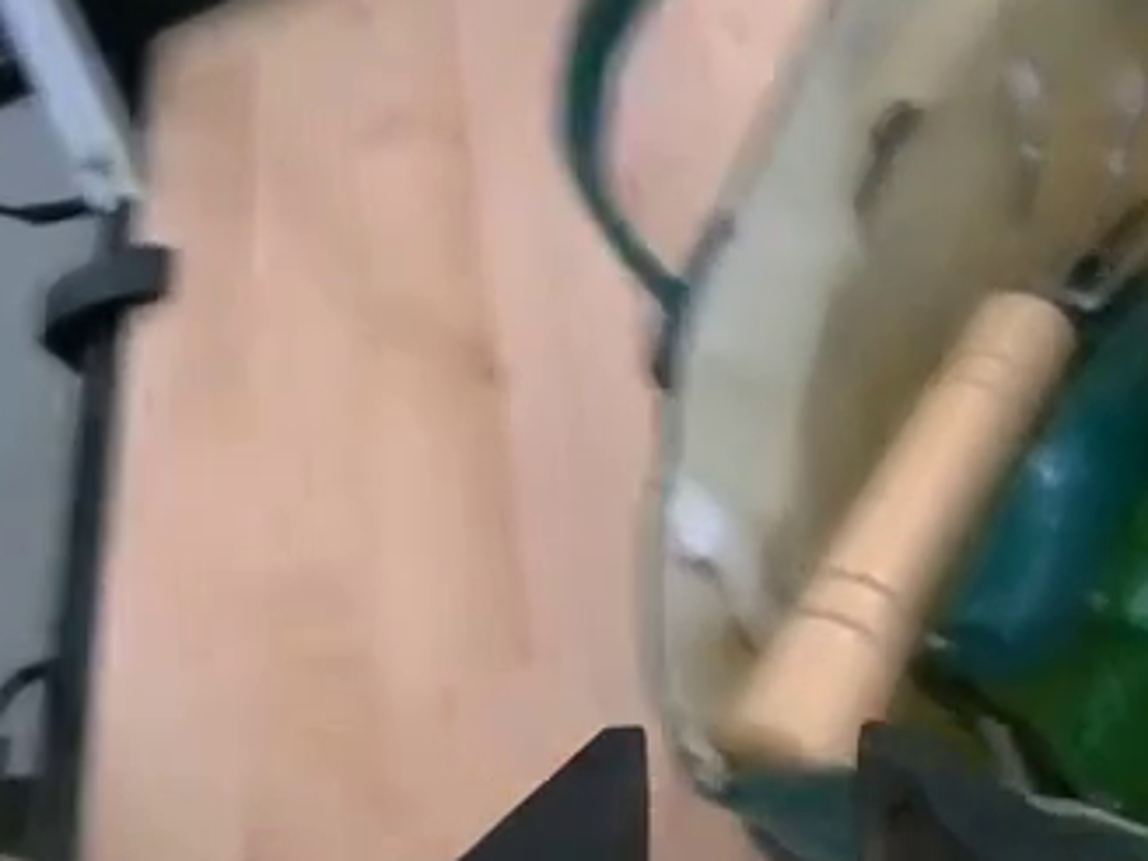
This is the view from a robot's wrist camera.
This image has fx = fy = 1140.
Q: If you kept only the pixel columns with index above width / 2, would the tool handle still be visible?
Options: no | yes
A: yes
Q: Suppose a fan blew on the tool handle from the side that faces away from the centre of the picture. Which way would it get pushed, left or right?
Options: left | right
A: left
